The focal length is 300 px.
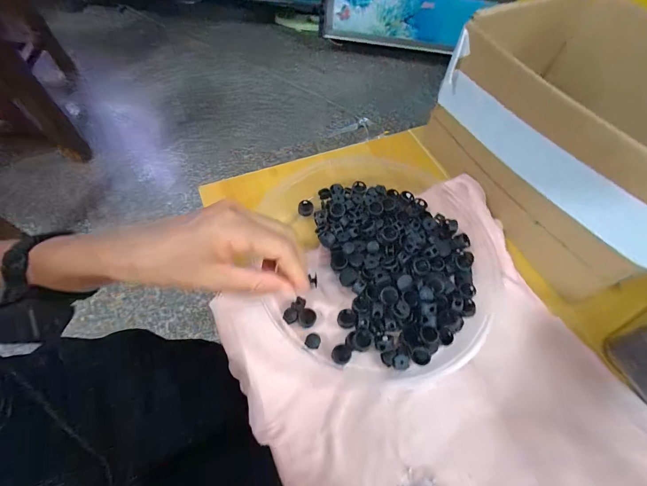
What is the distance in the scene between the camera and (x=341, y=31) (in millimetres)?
1358

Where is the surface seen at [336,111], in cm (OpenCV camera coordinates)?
(5.2, -54.2, 125.2)

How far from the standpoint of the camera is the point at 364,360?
0.276m

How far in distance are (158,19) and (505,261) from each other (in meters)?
1.854

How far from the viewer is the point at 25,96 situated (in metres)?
0.885

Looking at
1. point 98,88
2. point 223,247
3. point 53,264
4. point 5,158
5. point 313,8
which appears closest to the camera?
point 223,247

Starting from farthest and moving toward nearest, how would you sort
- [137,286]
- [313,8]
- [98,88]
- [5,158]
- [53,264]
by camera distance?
1. [313,8]
2. [98,88]
3. [5,158]
4. [137,286]
5. [53,264]

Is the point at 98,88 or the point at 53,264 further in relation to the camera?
the point at 98,88

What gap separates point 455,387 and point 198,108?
1.281 m

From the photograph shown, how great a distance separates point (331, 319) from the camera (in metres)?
0.294

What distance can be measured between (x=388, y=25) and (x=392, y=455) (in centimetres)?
154.1

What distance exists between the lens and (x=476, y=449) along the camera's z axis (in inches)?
9.75

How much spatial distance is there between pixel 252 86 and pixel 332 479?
140.4 cm

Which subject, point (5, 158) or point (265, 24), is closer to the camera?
point (5, 158)

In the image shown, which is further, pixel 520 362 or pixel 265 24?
pixel 265 24

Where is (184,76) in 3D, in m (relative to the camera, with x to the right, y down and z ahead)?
(-0.611, -0.733, 1.333)

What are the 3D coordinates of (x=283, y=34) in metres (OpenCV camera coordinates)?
(-0.206, -1.079, 1.573)

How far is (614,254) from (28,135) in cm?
140.0

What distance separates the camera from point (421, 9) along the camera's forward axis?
1227mm

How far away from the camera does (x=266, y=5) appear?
1.414 meters

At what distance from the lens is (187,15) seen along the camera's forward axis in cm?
146.3

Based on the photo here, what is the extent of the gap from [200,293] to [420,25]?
1.362 metres

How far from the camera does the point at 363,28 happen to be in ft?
4.364
